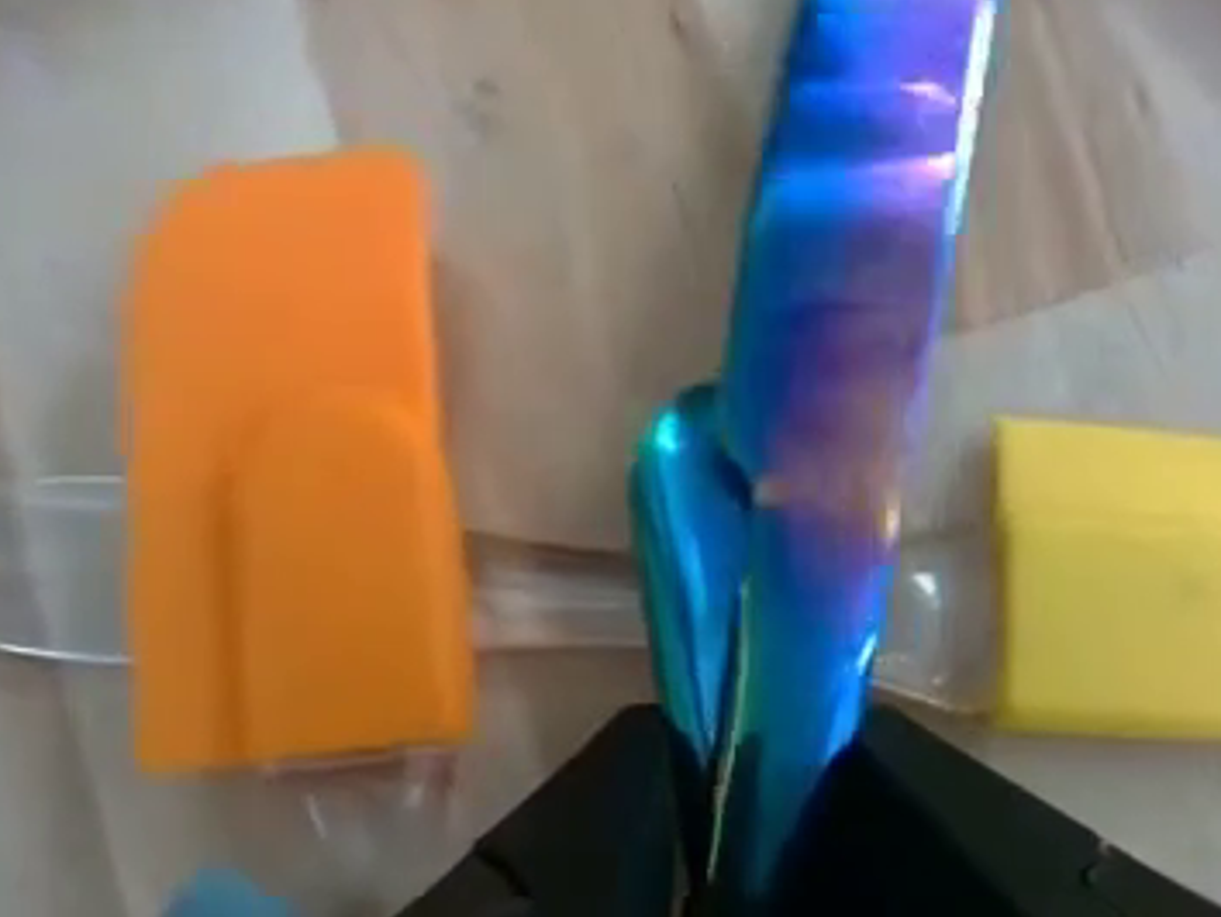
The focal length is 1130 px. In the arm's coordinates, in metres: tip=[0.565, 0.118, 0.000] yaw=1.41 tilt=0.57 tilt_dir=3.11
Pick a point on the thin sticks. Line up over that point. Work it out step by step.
Thin sticks: pixel (767, 698)
Going straight down, the gripper lands at: (787, 773)
Offset right in the picture ≈ -0.002 m
Offset up in the picture ≈ 0.006 m
Picture right, in the arm's axes = (cos(yaw), sin(yaw)) = (cos(1.41), sin(1.41)) = (0.160, 0.987)
Picture up, in the arm's axes = (-sin(yaw), cos(yaw)) = (-0.987, 0.160)
Move = offset right * picture right + offset up * picture up = -0.002 * (0.160, 0.987) + 0.006 * (-0.987, 0.160) = (-0.006, -0.001) m
New position = tip + move = (0.565, 0.118) + (-0.006, -0.001) = (0.559, 0.117) m
Distance to move = sqrt((-0.006)^2 + (-0.001)^2) = 0.006 m
Already lined up (within 0.02 m)? 0.006 < 0.02, so yes
